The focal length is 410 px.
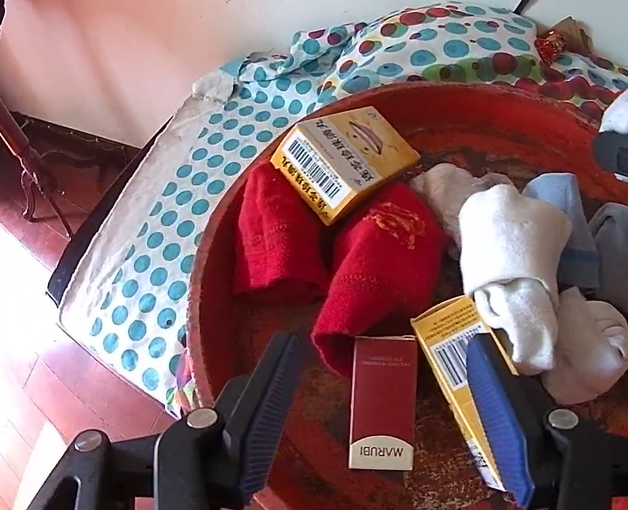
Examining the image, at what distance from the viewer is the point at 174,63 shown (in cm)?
72.3

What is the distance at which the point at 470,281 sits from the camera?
0.165 meters

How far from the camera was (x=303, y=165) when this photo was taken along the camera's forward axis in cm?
20.3

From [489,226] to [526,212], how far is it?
20 millimetres

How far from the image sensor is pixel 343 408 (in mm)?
198

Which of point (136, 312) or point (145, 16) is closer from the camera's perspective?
point (136, 312)

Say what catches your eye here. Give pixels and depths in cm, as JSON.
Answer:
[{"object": "dark red box", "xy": [381, 402], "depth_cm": 16.3}, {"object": "round red basin", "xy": [519, 103], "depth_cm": 25.8}]

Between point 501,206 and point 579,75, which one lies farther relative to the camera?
point 579,75

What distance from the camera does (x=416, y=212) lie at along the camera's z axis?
0.207m

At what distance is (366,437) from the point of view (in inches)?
6.32

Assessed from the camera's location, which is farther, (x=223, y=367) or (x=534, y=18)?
(x=534, y=18)

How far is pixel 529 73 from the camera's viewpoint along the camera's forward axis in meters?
0.309

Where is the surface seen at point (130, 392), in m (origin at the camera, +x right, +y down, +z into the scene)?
(-0.434, 0.317, 0.830)

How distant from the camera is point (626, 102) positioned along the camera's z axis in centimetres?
13.3

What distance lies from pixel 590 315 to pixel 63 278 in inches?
21.99

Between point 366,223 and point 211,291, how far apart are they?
0.090 m

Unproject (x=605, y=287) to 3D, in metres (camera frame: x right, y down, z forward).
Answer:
(0.164, 0.021, 0.185)

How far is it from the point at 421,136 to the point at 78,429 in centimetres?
98.8
